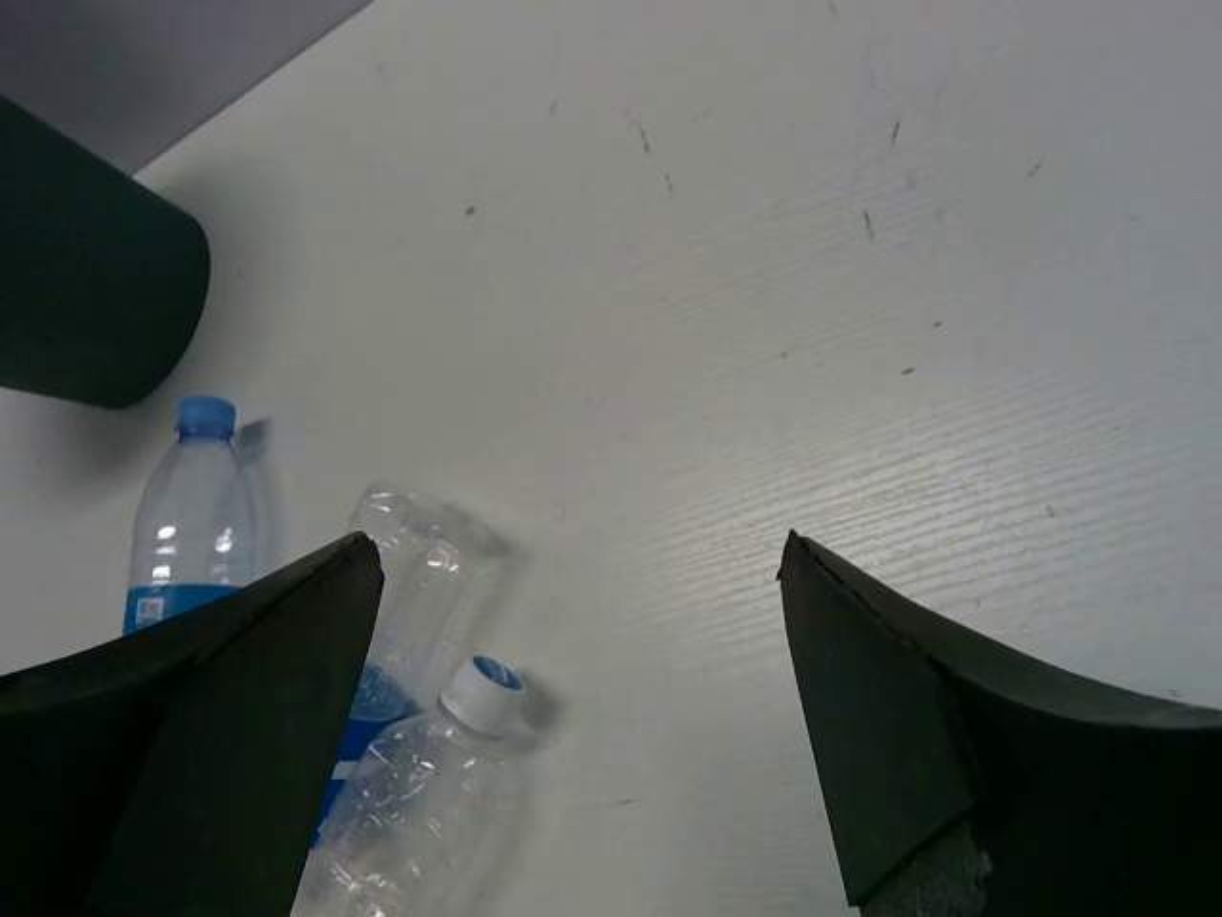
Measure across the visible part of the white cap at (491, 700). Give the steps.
True size ≈ 3.1 cm
Edge pixels: (455, 676), (514, 715)
Size in the image = √((514 − 455)² + (715 − 676)²) = 71 px
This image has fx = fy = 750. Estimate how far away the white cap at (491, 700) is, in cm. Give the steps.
Depth = focal length × true size ÷ size in the image = 750 × 3.1 ÷ 71 = 32.7 cm
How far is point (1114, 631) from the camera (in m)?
0.24
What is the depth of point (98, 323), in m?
0.49
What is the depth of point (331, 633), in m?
0.12
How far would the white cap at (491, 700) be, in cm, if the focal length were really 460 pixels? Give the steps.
Depth = focal length × true size ÷ size in the image = 460 × 3.1 ÷ 71 = 20.1 cm
